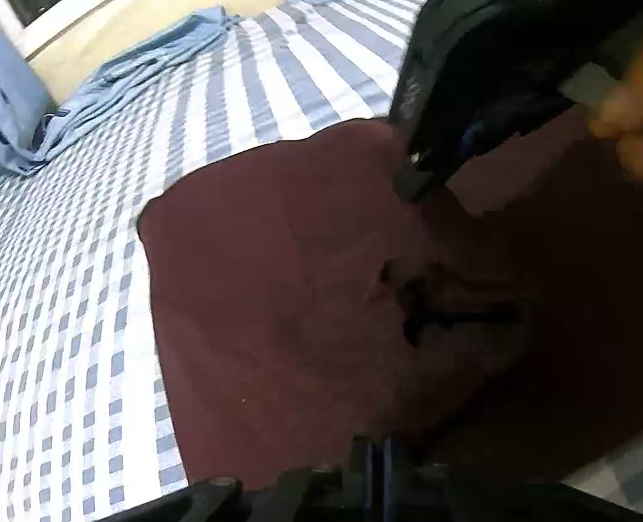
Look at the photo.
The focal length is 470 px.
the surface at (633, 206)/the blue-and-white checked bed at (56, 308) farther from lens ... the blue-and-white checked bed at (56, 308)
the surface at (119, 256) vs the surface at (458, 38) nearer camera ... the surface at (458, 38)
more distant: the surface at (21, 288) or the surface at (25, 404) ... the surface at (21, 288)
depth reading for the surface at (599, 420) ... 18.3 centimeters
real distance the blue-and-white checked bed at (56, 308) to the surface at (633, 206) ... 54.9 centimeters
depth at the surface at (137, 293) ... 41.3 centimeters
